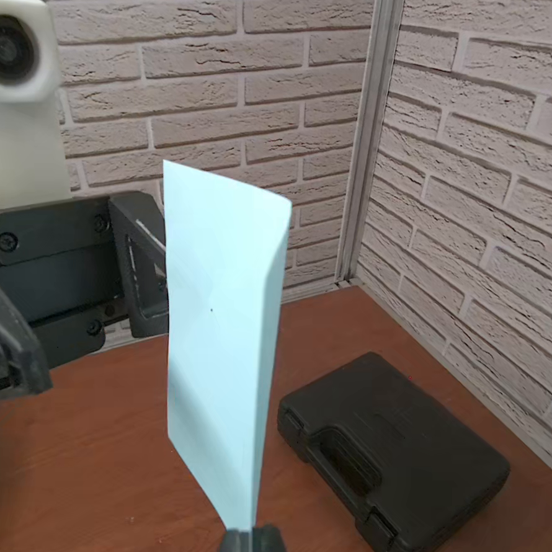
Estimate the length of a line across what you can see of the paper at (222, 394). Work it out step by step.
Actual span ≈ 8.4 cm
Endpoints: (220, 517), (227, 178)
Apparent span = √((227 − 220)² + (517 − 178)²) = 339 px
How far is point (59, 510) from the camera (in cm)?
52.1
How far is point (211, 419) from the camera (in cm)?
11.5
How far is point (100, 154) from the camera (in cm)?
64.5
